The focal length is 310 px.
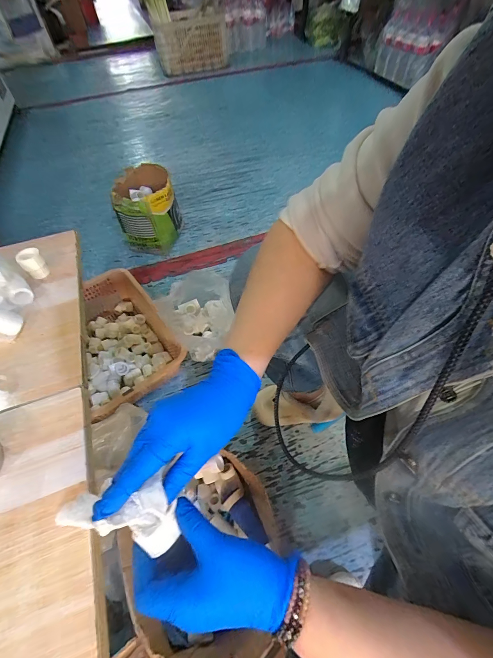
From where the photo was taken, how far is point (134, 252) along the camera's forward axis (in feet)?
4.040

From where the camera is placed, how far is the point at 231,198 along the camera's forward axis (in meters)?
1.453

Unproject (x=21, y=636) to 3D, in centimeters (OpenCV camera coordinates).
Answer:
(-17.5, 23.9, 24.3)

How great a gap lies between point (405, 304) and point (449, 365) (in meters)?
0.056

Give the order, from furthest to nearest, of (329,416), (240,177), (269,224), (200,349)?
(240,177) > (269,224) > (200,349) > (329,416)

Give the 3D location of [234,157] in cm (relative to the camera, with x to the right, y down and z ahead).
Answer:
(-6.6, -95.1, 172.3)

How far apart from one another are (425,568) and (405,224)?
29.3cm

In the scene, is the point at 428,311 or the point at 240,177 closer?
the point at 428,311

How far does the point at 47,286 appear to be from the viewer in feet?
1.580

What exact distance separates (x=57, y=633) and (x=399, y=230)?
39.6 centimetres

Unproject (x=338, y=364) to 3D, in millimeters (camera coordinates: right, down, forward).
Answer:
(111, 43, 378)

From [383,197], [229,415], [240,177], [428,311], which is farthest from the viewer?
[240,177]

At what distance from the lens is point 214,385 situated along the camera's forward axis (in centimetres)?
29.1

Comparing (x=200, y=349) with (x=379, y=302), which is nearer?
(x=379, y=302)

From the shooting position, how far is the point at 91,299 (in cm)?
100.9

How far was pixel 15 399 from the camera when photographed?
365 millimetres

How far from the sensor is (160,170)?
1197mm

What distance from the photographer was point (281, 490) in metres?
0.714

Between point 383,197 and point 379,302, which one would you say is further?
point 379,302

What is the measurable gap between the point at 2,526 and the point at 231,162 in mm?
1774

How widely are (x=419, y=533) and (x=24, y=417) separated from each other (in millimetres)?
428

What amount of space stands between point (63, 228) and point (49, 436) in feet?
4.742

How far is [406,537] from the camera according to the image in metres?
0.292
